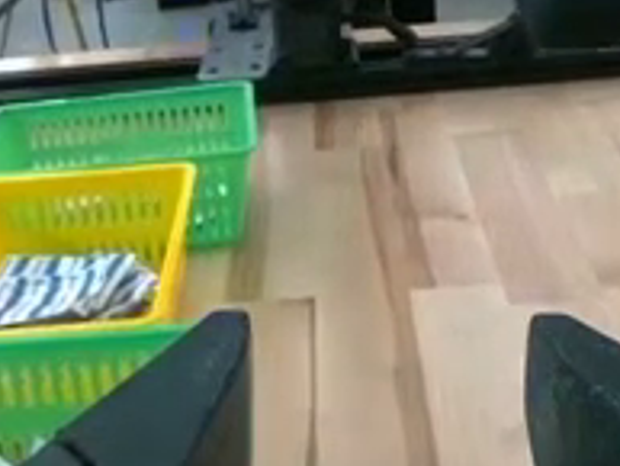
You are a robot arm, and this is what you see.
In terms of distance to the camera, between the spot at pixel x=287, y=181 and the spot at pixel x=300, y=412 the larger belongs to the spot at pixel x=287, y=181.
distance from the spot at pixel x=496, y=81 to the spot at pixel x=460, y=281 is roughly 12.1 inches
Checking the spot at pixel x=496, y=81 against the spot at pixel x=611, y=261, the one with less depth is the spot at pixel x=611, y=261.
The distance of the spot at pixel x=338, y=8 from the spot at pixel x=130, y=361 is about 18.0 inches.
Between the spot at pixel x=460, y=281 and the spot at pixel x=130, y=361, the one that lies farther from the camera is the spot at pixel x=460, y=281.
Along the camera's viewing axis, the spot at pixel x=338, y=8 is 30.9 inches out.
